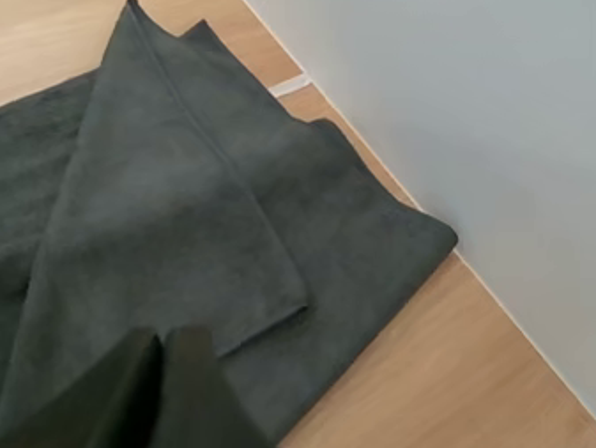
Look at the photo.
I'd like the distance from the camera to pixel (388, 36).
From where the picture was taken, pixel (388, 36) is about 48.9 centimetres away.
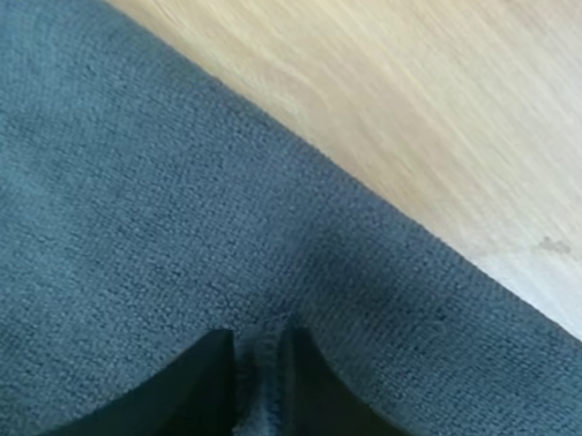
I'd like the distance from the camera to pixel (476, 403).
From where the picture was taken, pixel (476, 403) is about 11.4 centimetres away.
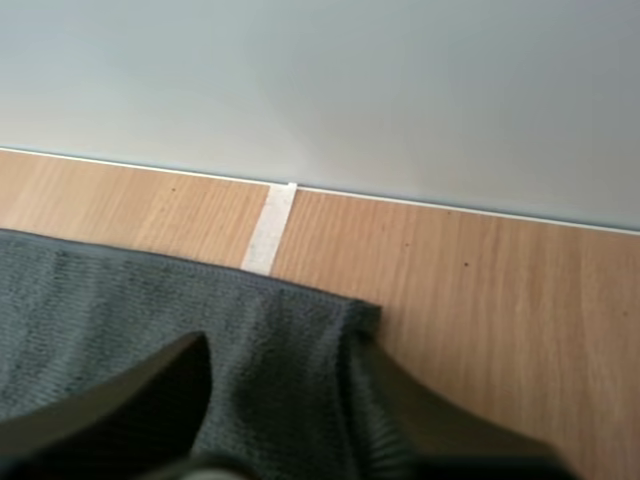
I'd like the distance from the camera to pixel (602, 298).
From where the picture was taken, pixel (602, 298) is about 11.1 centimetres away.
